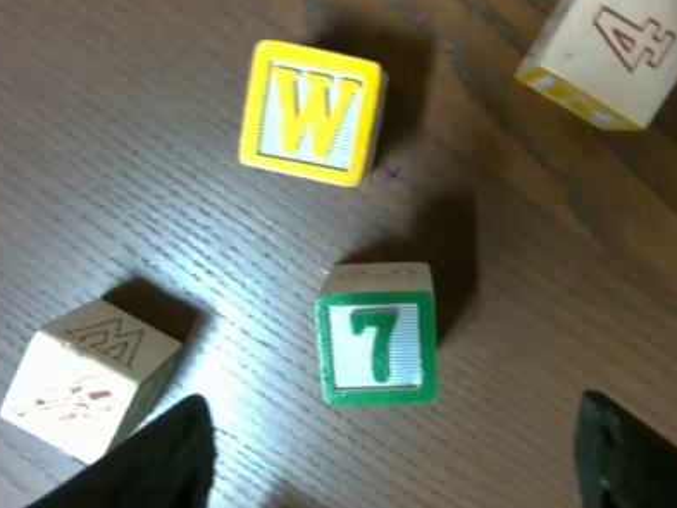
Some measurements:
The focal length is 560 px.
* **fingertips → the green-trimmed block located at <376, 302>:** 44 mm.
